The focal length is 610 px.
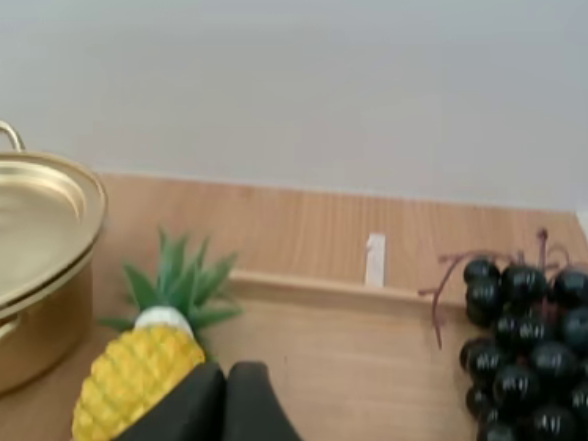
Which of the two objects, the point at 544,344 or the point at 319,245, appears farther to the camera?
the point at 319,245

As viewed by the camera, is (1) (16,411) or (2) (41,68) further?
(2) (41,68)

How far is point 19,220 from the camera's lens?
1.112 feet

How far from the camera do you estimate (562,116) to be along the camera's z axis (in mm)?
449

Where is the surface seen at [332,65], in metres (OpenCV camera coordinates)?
(0.029, -0.116, 0.454)

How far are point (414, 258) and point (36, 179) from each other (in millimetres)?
259

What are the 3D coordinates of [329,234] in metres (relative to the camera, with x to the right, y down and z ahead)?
(0.027, 0.011, 0.461)

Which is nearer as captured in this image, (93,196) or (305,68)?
(93,196)

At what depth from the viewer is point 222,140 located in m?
0.504

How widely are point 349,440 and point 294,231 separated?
7.77 inches

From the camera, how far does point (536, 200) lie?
489 millimetres

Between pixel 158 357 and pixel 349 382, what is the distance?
11.4 centimetres

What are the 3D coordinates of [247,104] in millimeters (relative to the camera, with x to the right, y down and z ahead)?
(-37, -92, 483)

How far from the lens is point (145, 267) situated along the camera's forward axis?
1.392 feet

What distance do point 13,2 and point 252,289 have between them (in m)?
0.296

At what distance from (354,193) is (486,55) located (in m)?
0.151

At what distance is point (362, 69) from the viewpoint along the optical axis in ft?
1.486

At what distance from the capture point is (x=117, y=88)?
49.3 cm

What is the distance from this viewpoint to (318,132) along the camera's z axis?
0.486m

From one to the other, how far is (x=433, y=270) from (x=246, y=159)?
0.601 ft

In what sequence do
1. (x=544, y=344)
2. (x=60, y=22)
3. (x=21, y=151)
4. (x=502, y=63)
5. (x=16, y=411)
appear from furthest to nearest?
(x=60, y=22) > (x=502, y=63) > (x=21, y=151) > (x=16, y=411) > (x=544, y=344)

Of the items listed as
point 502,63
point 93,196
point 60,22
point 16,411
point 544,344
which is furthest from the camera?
point 60,22

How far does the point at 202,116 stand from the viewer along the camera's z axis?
19.50 inches
